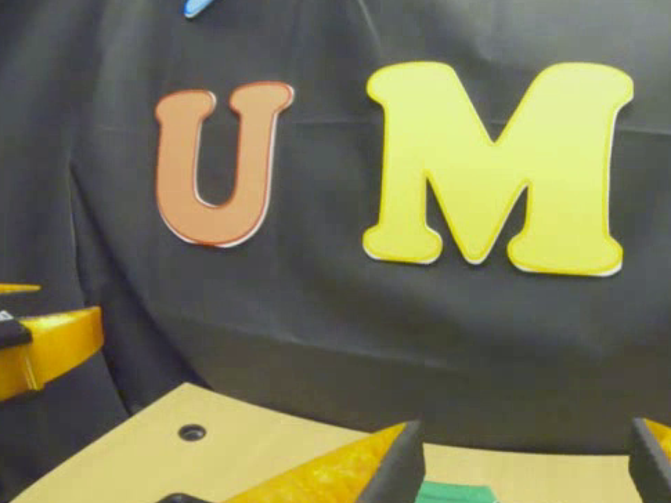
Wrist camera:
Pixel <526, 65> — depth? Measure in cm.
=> I'd estimate 49.1 centimetres.
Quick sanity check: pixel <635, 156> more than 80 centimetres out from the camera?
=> No
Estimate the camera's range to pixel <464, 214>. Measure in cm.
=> That's 56.2 centimetres.
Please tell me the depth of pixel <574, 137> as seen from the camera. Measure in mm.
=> It's about 473 millimetres away.
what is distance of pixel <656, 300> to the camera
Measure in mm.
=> Pixel <656, 300> sits about 447 millimetres away.
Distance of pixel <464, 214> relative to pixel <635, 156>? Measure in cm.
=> I'd say 23.9 centimetres.
